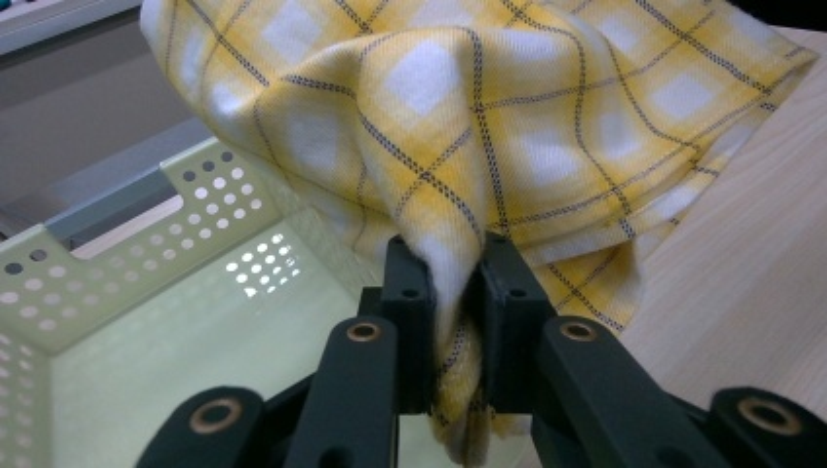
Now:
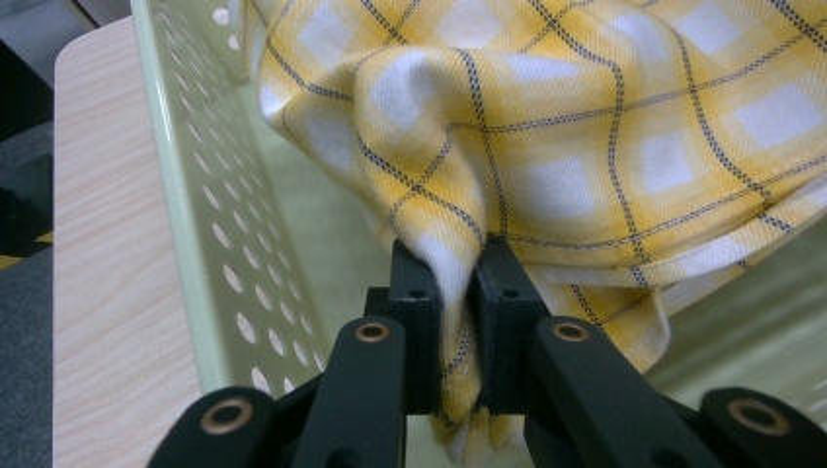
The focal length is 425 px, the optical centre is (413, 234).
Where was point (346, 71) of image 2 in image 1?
moved
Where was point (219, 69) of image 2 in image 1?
[24, 353]
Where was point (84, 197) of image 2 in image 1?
out of view
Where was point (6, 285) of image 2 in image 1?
out of view
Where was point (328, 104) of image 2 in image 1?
moved
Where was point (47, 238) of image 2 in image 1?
out of view
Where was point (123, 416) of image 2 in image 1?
out of view
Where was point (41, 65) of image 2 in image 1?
out of view
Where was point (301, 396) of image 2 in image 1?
on the gripper
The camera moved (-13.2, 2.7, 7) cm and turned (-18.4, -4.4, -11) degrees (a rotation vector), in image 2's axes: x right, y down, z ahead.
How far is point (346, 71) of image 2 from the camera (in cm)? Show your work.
Match in image 1: it moved, so can't triangulate
Depth by eye ≈ 8.9 cm
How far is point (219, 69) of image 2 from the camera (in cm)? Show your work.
Match in image 1: (24, 353)
Lens distortion: small
With the camera's turn undone = (24, 353) rotated by (18.4, 4.4, 11) degrees = (82, 144)
Disparity in x = 82 − 219 = -137 px
Pixels from centre = 82 − 413 = -331 px
Depth = (focal length × move right − pixels from centre × move ahead) ÷ disparity = (425 × (-13.2) − (-331) × 7) ÷ (-137) = (-5610 − (-2317)) ÷ (-137) = -3293 ÷ (-137) = 24.0 cm
